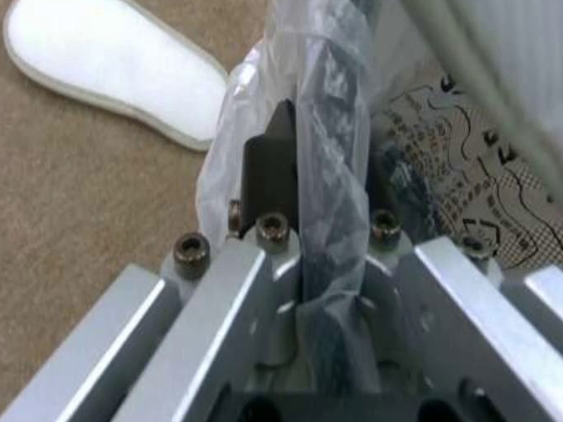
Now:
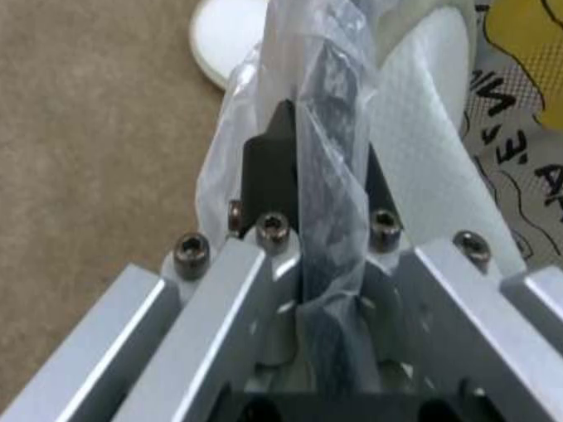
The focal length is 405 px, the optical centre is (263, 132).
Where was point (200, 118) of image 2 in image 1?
[11, 115]
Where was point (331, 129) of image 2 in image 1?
moved
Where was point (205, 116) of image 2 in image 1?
[18, 113]
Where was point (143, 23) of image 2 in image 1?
out of view
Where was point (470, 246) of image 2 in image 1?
on the gripper
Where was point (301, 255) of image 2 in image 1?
moved
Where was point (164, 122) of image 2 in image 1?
out of view
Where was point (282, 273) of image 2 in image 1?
moved
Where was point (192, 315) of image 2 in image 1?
on the gripper
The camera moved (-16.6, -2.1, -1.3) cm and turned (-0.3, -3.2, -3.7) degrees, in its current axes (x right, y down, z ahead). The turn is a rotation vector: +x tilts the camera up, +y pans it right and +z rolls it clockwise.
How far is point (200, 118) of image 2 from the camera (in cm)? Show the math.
Same point in image 1: (11, 115)
Lens distortion: small
Corrected for the turn = (11, 115) rotated by (0.3, 3.2, 3.7) degrees = (43, 98)
Disparity in x = 43 - 200 = -157 px
Pixels from centre = 43 - 263 = -220 px
Depth = (focal length * move right - pixels from centre * move ahead) / disparity = (405 * (-16.6) - (-220) * (-1.3)) / (-157) = (-6723 - 286) / (-157) = -7009 / (-157) = 44.6 cm
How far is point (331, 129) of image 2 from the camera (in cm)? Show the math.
Same point in image 1: it moved, so can't triangulate
Depth by eye ~ 10.3 cm
